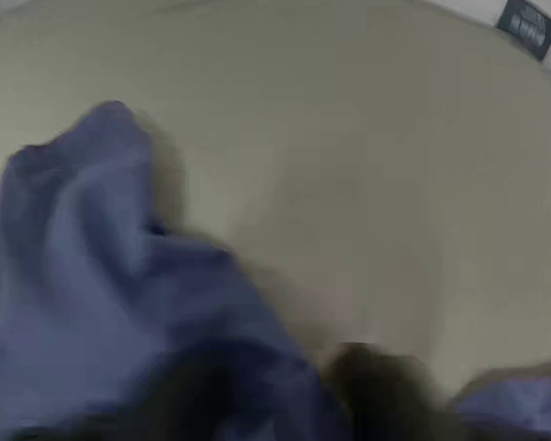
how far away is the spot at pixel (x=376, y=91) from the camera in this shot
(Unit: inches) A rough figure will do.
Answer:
8 inches or so.
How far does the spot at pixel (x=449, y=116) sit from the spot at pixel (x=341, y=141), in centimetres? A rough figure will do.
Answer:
It comes to 11 centimetres.
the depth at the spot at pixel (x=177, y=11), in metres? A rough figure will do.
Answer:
Around 0.28 metres.
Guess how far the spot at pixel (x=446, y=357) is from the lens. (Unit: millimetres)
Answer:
Somewhere near 109 millimetres.
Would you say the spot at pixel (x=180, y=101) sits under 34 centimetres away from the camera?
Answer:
Yes
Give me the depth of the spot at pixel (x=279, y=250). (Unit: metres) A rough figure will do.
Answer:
That's 0.13 metres.
